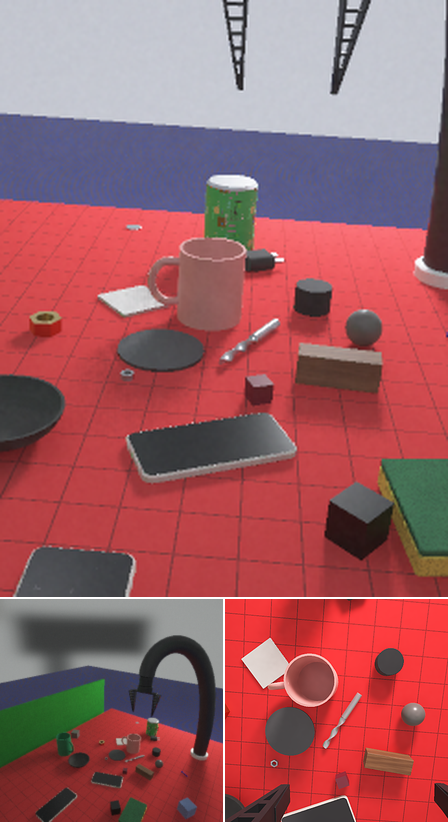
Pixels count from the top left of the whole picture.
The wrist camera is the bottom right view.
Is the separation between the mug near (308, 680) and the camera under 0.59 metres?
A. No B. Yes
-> B. Yes
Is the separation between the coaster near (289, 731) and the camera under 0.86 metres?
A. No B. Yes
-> B. Yes
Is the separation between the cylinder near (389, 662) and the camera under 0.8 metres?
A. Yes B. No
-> A. Yes
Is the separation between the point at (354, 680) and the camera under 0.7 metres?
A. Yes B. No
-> A. Yes
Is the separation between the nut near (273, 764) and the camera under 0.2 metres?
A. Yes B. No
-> B. No
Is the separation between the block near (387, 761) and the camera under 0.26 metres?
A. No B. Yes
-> A. No
